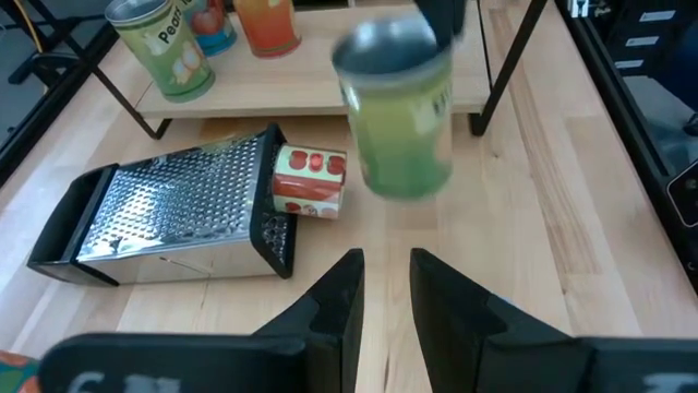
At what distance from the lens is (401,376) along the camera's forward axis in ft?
0.847

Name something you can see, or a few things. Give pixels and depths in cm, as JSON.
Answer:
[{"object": "red can", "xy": [309, 180], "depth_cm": 29.6}]

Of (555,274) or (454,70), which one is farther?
(454,70)

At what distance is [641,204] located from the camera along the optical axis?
313 mm

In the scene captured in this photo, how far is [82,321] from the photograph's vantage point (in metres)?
0.317

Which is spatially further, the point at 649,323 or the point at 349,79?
the point at 649,323

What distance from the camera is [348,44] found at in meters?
0.197

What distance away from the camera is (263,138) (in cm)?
31.2

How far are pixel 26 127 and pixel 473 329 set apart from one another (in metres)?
0.630

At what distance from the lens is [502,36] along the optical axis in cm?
47.4

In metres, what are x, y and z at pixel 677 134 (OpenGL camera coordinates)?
(1.082, 0.217, -1.162)

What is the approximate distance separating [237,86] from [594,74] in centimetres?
42.6

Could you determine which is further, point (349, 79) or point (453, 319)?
point (349, 79)

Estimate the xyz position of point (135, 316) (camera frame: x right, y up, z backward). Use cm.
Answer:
(-19.4, -10.4, -31.3)

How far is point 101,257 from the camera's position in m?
0.285

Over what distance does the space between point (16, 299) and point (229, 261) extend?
0.235 metres

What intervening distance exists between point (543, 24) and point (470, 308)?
549mm

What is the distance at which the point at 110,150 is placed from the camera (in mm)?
449
